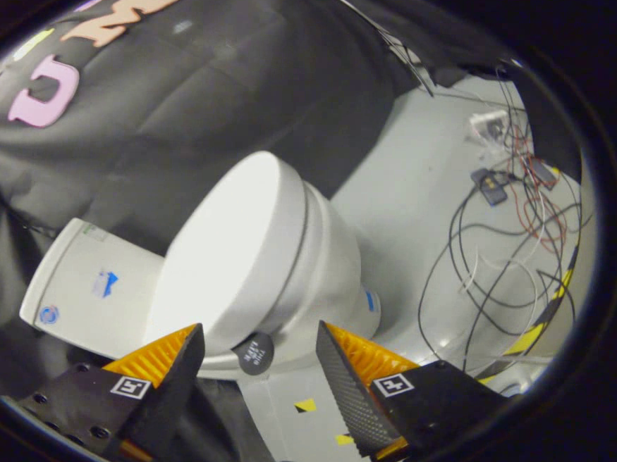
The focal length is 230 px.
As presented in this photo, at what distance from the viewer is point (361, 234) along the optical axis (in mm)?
661

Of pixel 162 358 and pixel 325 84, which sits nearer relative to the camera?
pixel 162 358

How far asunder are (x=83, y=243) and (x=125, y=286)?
0.167 metres

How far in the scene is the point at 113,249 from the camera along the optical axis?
42.0cm

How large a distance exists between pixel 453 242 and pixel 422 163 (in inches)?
12.43

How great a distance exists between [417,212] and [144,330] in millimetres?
752

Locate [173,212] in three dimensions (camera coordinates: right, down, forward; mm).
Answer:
(-454, -79, 686)

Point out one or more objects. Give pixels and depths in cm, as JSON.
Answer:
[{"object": "grey floor", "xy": [414, 189], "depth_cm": 62.2}]

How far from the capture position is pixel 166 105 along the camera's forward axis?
0.484 m

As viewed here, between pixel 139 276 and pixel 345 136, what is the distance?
0.834 meters

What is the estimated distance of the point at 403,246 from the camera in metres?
0.560

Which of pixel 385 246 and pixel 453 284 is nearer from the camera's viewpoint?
pixel 453 284

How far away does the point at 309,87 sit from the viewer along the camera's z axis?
0.624 metres

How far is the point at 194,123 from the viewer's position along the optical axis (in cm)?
55.6

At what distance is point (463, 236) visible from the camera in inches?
18.59

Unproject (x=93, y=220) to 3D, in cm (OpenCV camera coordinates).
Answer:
(-74.0, -5.7, 54.7)

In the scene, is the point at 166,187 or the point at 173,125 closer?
the point at 173,125

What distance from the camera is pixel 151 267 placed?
486 mm
